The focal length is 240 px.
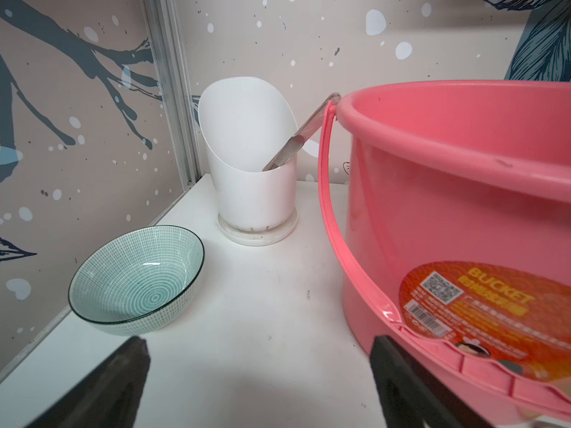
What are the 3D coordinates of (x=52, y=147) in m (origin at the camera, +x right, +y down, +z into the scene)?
(-0.276, -0.074, 0.255)

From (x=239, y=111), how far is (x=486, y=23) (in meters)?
0.379

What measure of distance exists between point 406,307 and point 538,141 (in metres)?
0.196

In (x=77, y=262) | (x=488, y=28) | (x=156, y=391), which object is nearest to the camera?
(x=156, y=391)

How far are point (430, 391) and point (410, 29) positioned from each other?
1.540ft

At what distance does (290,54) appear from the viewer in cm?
41.8

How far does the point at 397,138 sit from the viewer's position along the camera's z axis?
4.19 inches

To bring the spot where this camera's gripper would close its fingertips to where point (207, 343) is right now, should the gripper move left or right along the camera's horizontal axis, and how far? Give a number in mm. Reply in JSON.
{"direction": "left", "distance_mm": 61}

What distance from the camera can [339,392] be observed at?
0.623 ft

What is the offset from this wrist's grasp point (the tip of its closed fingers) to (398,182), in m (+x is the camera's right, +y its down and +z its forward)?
(0.064, -0.063, 0.025)

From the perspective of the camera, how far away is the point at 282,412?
0.177 metres

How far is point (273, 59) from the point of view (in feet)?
1.394

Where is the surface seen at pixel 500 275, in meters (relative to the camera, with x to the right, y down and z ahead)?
(0.087, 0.023, 0.109)

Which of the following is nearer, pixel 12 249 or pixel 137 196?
pixel 12 249

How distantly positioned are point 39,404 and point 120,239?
131 mm

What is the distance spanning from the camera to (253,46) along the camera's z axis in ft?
1.369

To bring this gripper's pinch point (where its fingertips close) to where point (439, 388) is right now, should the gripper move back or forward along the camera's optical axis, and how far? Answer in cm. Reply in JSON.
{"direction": "back", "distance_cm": 2.3}

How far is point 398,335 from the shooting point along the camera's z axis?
0.495ft

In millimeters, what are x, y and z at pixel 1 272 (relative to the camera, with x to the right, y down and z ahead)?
(-295, 57, 220)

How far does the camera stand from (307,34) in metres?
0.402

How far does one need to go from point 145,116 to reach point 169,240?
267 millimetres

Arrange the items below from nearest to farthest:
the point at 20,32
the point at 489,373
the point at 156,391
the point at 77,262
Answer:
the point at 489,373, the point at 156,391, the point at 20,32, the point at 77,262

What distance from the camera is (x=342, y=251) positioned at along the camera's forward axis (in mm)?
159

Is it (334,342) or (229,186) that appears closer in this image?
(334,342)

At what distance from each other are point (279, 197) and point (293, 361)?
0.518 ft

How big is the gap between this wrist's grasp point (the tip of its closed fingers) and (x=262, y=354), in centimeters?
13.0

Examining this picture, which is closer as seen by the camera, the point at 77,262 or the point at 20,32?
the point at 20,32
